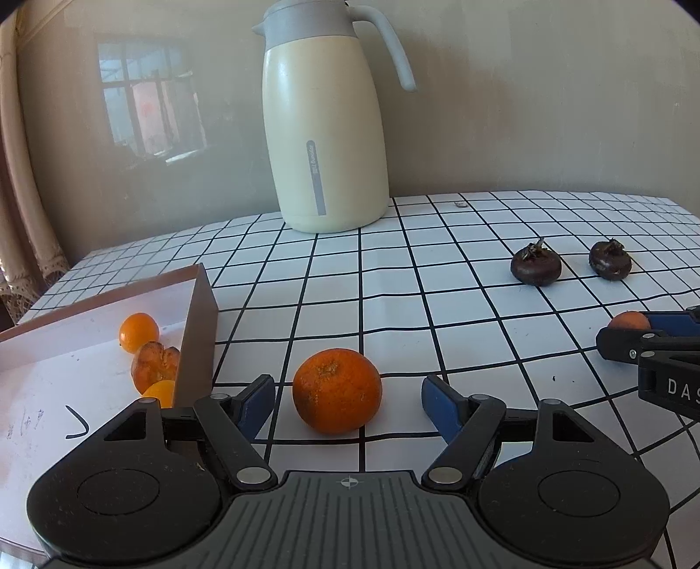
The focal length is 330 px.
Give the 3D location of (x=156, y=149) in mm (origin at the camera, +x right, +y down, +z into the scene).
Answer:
(-309, -245, 416)

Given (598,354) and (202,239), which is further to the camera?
(202,239)

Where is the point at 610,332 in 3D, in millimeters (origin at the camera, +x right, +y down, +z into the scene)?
(151, 17, 145)

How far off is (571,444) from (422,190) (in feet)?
1.446

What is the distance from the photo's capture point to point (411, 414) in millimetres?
159

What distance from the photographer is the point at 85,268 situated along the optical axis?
42.0cm

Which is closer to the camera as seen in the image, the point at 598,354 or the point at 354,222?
the point at 598,354

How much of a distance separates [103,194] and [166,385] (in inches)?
20.57

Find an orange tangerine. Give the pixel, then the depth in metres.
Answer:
(336, 391), 0.139 metres

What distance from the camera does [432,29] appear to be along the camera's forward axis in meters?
0.318

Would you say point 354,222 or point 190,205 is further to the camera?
point 190,205

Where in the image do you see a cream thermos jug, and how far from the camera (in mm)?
(326, 131), 291 mm

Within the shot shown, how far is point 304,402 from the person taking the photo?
0.468 feet

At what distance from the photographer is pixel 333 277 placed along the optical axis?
280 mm

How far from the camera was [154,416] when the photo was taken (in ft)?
0.255

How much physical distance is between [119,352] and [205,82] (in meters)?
0.389

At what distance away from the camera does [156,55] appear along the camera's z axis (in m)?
0.328

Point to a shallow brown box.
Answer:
(199, 342)

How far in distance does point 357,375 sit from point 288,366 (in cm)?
6.9

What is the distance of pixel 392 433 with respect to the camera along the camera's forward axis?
15.1 centimetres
